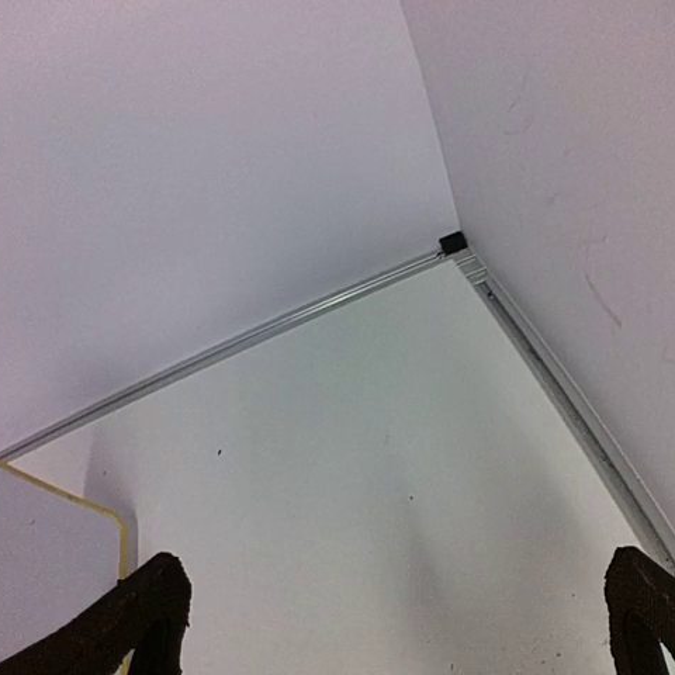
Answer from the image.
Operator: In image terms, is the whiteboard at (x=374, y=498) left of the end effector? Return a boolean.
Robot: true
Operator: Is the whiteboard at (x=374, y=498) still farther away than 9 cm along the line the tool tip is pointing? Return a boolean.
Robot: true
